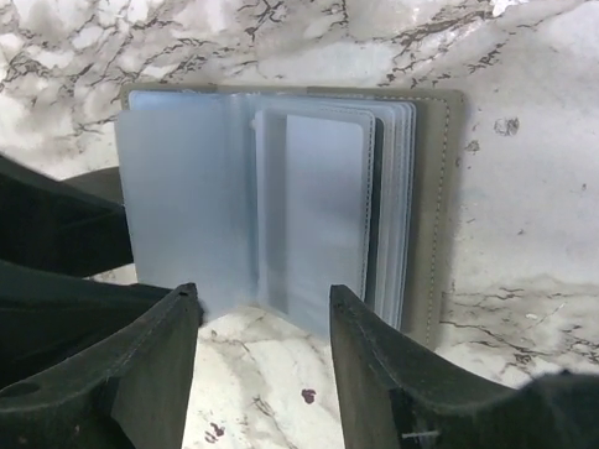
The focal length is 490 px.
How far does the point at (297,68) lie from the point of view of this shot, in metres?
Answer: About 0.191 metres
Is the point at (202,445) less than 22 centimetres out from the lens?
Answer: No
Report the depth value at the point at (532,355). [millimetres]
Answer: About 181 millimetres
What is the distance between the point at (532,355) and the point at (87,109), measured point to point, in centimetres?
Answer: About 24.1 centimetres
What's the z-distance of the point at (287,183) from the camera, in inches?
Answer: About 7.6 inches
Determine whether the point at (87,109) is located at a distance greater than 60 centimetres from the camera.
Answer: No
